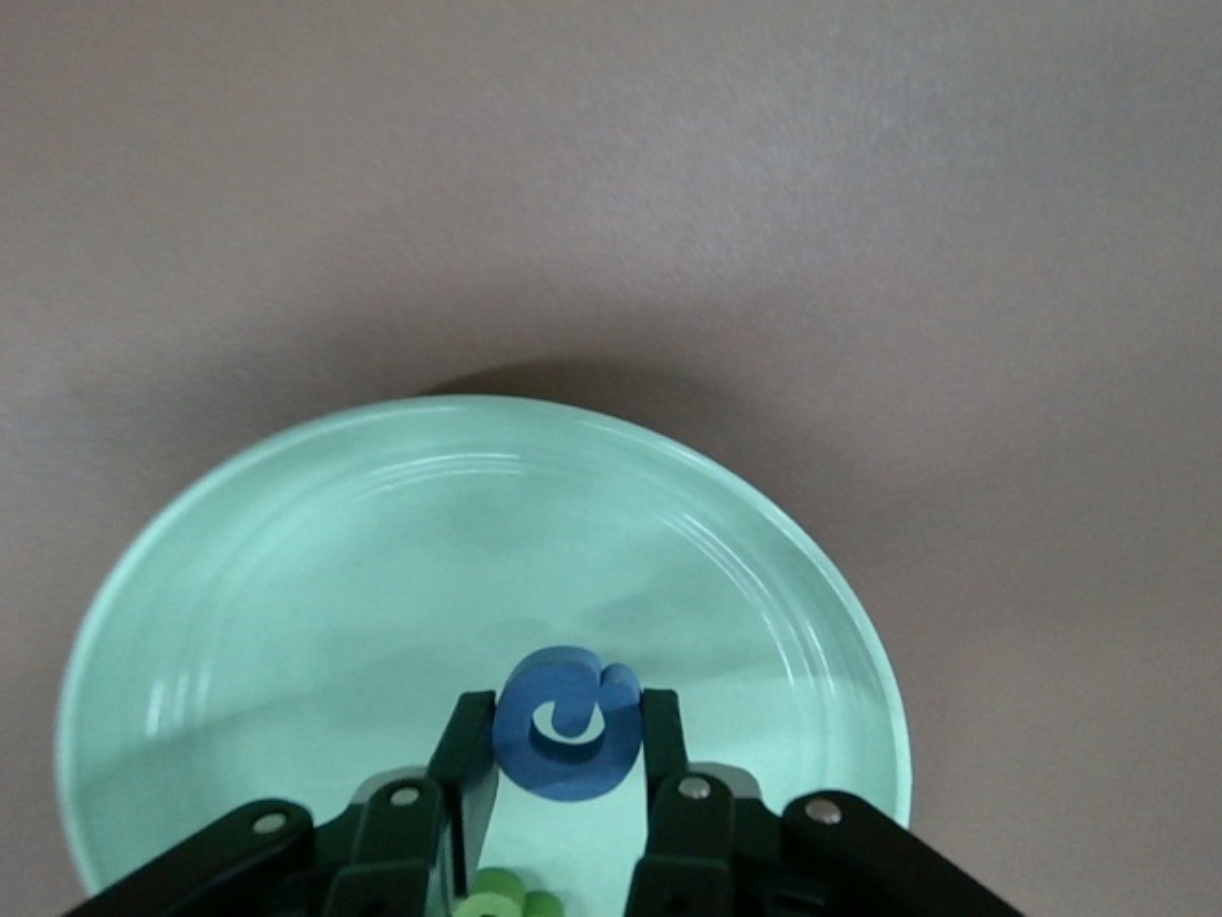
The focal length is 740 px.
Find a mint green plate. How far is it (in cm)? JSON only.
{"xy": [363, 572], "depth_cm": 18.1}
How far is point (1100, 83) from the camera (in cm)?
15.9
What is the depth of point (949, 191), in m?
0.164
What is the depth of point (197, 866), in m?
0.098
